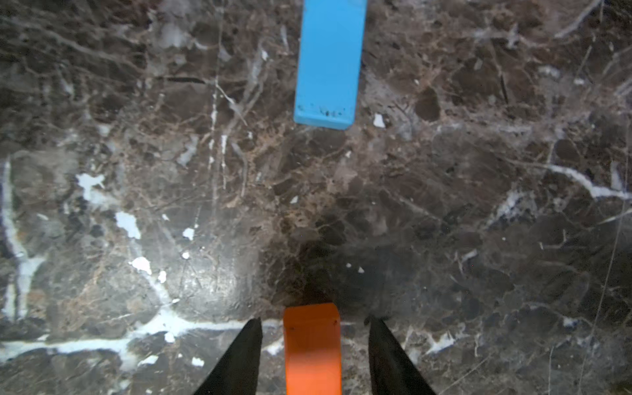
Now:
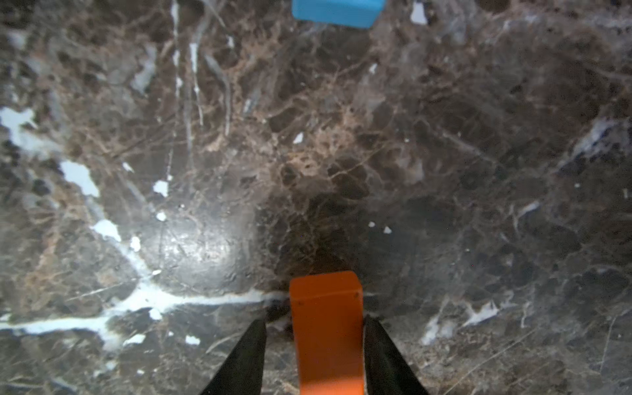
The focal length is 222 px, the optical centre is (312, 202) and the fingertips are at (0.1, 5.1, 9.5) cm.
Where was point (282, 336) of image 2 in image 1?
[274, 360]
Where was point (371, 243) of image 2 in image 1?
[348, 280]
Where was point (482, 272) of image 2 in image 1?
[437, 306]
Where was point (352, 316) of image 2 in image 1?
[332, 340]
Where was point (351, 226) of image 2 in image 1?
[332, 266]
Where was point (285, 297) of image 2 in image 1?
[278, 324]
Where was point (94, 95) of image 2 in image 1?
[149, 167]
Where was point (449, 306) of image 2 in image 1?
[413, 336]
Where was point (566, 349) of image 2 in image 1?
[515, 377]
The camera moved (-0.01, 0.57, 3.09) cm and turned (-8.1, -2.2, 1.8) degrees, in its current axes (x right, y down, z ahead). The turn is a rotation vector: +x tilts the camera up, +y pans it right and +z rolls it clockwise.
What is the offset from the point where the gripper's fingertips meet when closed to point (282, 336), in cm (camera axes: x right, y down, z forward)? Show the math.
In image 1: (274, 360)
Lens distortion: small, but non-square pixels can throw off triangulation
Depth by eye ≈ 10.7 cm
Right of the camera ≈ -1.5 cm
Down from the camera ≈ 6.0 cm
Offset = (right, down, depth) - fingertips = (-1.5, 6.0, 10.7) - (0.1, 5.1, 9.5) = (-1.6, 0.9, 1.2) cm
Between the fingers? maybe
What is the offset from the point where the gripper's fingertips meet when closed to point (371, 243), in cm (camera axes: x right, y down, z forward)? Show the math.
In image 1: (348, 280)
Lens distortion: small
Corrected for the turn = (348, 280) rotated by (8.1, 2.2, -1.8) degrees = (357, 245)
Shift in x = 357 - 371 = -14 px
Pixels from centre = 357 - 312 = 45 px
Depth = (focal length · move right - pixels from centre · move ahead) / shift = (222 · (-0.01) - 45 · 3.09) / (-14) = (-2.22 - 139.05) / (-14) = -141.27 / (-14) = 10.1 cm
Right of the camera ≈ 2.7 cm
Down from the camera ≈ 1.7 cm
Offset = (right, down, depth) - fingertips = (2.7, 1.7, 10.1) - (0.1, 5.1, 9.5) = (2.6, -3.4, 0.6) cm
Between the fingers? no
